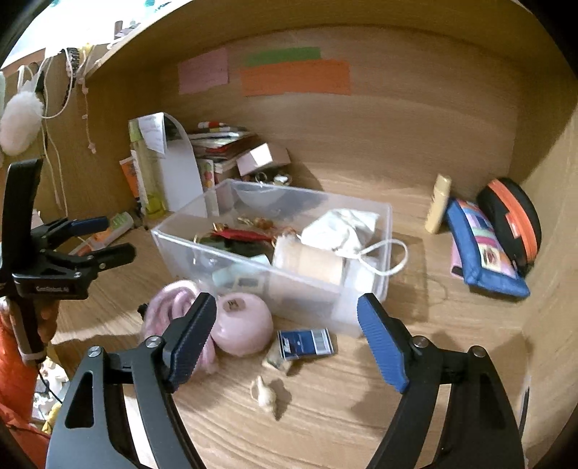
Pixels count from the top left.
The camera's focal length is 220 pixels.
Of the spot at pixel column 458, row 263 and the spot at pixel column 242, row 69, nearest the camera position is the spot at pixel column 458, row 263.
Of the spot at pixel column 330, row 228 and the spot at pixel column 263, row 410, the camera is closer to the spot at pixel column 263, row 410.
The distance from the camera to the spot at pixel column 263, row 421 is 13.6 centimetres.
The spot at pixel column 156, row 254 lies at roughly 32.1 centimetres from the camera.
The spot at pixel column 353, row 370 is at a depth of 17.0 centimetres.
